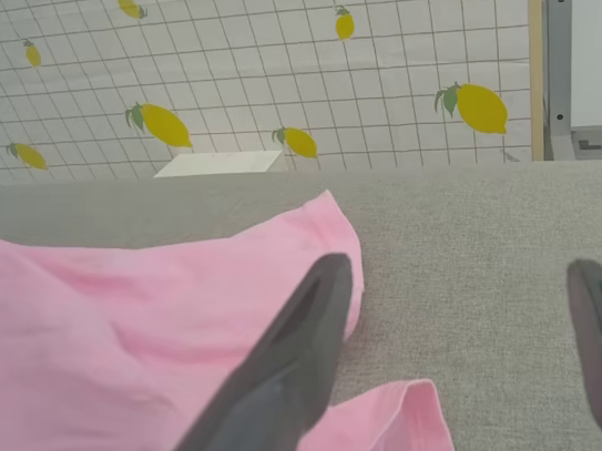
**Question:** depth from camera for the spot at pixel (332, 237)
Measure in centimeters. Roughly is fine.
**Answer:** 32 cm

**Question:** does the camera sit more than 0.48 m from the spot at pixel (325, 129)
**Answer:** yes

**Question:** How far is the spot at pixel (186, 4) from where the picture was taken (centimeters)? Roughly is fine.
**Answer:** 92 cm

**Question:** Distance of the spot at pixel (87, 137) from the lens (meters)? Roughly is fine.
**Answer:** 1.16 m

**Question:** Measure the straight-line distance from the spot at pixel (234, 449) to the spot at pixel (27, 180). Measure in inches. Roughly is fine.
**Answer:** 53 in

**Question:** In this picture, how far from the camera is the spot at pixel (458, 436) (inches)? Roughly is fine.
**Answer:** 8 in

